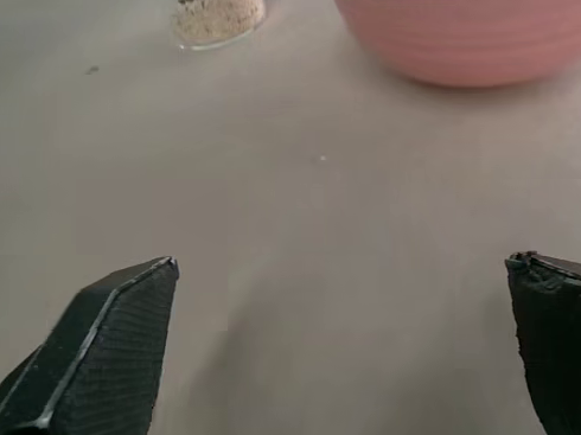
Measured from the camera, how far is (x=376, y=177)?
161 millimetres

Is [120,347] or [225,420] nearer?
[120,347]

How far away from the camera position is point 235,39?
25.6 centimetres

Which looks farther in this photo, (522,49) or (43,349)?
(522,49)

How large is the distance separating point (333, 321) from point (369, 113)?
95 millimetres

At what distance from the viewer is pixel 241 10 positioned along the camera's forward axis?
0.255 m

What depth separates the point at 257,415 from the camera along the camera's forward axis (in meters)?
0.112

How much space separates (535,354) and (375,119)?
0.396 ft

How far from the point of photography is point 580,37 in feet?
0.478

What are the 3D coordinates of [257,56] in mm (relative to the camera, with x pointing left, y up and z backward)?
(16, 82, -241)

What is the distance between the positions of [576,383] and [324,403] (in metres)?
0.058

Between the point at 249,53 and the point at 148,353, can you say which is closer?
the point at 148,353

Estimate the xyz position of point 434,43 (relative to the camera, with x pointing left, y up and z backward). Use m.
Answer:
(-0.047, 0.057, -0.153)

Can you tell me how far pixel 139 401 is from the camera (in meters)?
0.077

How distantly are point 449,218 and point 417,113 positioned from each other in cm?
5.6

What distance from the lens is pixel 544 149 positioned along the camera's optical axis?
152 millimetres

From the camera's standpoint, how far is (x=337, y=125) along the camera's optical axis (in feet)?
0.615

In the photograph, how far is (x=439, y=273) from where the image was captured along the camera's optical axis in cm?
12.7

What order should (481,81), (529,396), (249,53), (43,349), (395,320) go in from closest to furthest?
(43,349)
(529,396)
(395,320)
(481,81)
(249,53)

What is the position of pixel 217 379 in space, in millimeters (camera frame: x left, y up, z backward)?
(19, -42, -121)

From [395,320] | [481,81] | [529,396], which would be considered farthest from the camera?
[481,81]

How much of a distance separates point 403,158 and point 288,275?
6.1cm

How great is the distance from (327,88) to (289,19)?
0.075m
